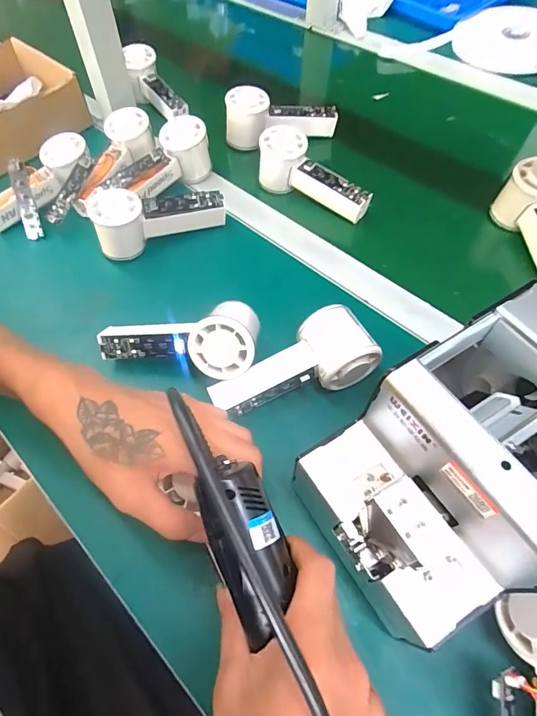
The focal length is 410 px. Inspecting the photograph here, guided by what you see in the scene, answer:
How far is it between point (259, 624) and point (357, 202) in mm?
435

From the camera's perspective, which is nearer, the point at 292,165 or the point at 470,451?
the point at 470,451

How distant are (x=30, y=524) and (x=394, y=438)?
2.018ft

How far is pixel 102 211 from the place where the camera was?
1.410 feet

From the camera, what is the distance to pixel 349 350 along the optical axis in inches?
15.13

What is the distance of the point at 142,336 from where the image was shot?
1.223 feet

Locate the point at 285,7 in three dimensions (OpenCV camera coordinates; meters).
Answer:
(0.030, -0.685, 0.820)

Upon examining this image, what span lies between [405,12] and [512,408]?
33.11 inches

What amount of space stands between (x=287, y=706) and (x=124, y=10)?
1.32 meters

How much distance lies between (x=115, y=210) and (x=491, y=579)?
1.459 ft

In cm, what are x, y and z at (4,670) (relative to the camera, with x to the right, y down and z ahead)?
(-22.0, 26.0, 32.2)

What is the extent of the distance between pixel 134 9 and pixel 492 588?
134.0cm

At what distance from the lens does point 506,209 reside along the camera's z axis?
0.50m

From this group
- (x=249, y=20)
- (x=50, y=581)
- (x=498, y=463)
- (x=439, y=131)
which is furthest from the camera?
(x=249, y=20)

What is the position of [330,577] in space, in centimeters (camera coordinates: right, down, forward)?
(3.2, 11.9, 22.5)

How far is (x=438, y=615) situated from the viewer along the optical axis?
233 millimetres

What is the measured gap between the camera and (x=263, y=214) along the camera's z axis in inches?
20.33

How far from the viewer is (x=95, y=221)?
0.42 m

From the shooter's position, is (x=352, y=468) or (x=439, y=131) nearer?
(x=352, y=468)

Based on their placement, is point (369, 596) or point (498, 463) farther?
point (369, 596)

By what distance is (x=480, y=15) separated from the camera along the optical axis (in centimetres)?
73.9

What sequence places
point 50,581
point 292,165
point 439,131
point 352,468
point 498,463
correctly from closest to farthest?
point 498,463 < point 352,468 < point 50,581 < point 292,165 < point 439,131

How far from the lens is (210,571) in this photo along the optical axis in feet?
1.02
